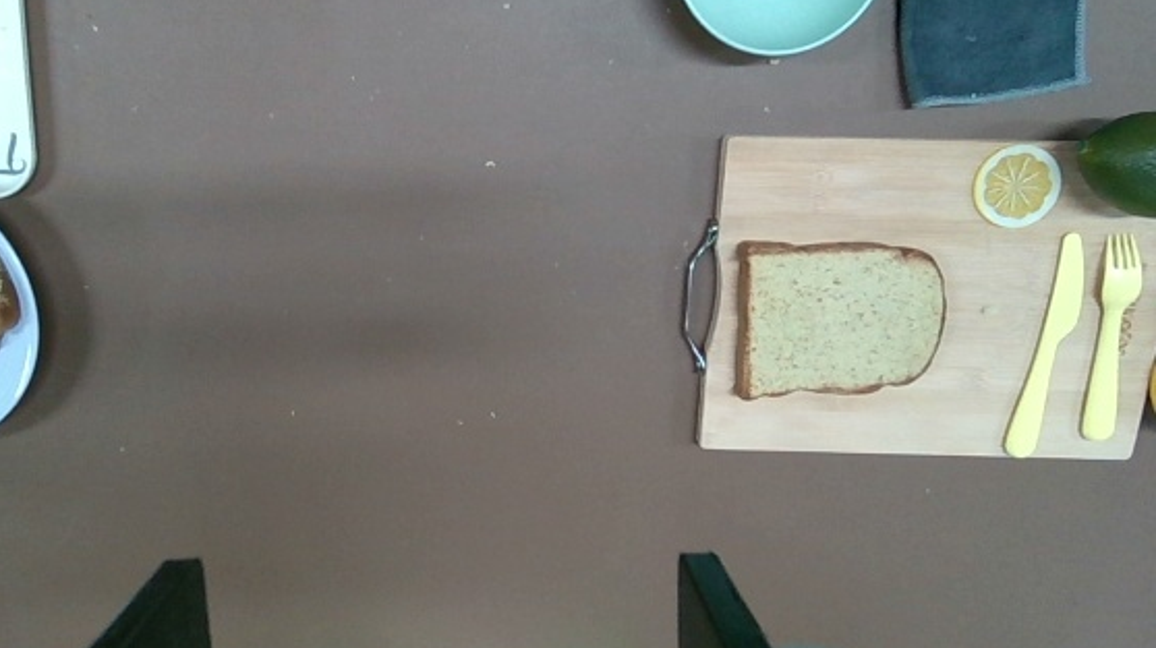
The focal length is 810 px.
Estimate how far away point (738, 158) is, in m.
0.562
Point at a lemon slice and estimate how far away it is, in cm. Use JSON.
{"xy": [1020, 181], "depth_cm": 55.3}
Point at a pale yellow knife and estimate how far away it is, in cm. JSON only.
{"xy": [1065, 295], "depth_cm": 57.4}
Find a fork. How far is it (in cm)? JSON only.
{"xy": [1121, 282], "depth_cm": 56.4}
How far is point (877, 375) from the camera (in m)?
0.596
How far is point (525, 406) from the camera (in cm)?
61.9
